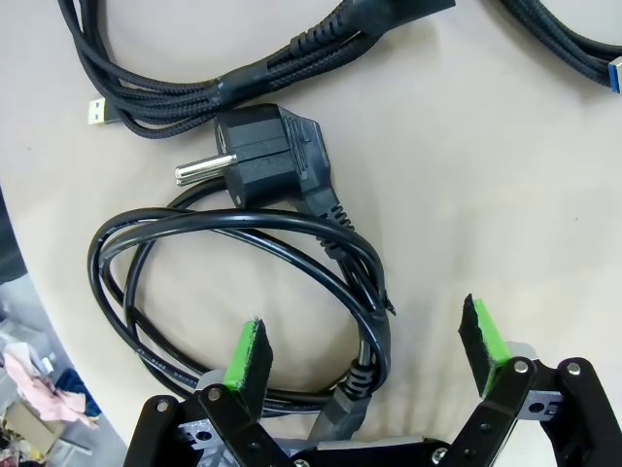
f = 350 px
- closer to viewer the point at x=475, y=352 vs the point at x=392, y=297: The point at x=475, y=352.
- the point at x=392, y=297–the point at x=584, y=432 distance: 11cm.
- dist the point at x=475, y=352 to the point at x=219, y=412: 9cm.
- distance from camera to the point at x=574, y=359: 9cm.
